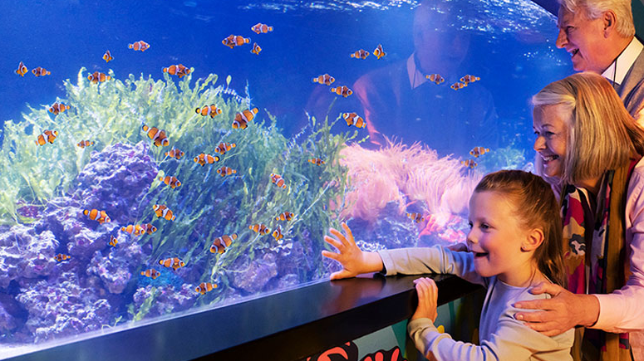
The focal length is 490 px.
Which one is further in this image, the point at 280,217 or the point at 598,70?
the point at 280,217

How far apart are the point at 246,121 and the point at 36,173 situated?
1.27 m

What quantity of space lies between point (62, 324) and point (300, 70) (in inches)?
85.6

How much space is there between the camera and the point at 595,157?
175 centimetres

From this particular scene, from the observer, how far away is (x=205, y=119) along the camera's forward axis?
3.08m

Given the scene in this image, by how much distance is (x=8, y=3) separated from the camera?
2330 millimetres

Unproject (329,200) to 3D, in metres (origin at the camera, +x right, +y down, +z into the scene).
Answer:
(0.05, 0.14, 3.36)

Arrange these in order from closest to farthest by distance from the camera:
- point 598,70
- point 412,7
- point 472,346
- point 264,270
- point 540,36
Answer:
point 472,346 < point 598,70 < point 264,270 < point 412,7 < point 540,36

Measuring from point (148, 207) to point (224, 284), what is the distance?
0.64 metres

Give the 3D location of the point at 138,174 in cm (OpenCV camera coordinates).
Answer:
(-103, -3, 272)

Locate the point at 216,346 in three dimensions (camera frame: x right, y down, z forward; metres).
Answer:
(-0.24, 0.37, 1.09)

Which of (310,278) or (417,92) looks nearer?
(310,278)

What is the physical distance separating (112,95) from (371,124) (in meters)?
1.95

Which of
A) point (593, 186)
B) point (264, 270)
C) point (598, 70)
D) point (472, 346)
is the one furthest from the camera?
point (264, 270)

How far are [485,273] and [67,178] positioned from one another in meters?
1.99

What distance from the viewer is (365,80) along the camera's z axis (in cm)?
397

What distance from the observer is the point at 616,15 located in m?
2.32

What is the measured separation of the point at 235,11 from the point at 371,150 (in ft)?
4.70

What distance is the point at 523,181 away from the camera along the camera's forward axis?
68.0 inches

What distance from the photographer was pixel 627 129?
71.4 inches

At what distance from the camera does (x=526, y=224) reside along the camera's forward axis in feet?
5.48

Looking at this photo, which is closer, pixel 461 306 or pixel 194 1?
pixel 461 306

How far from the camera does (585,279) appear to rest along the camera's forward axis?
6.71 ft
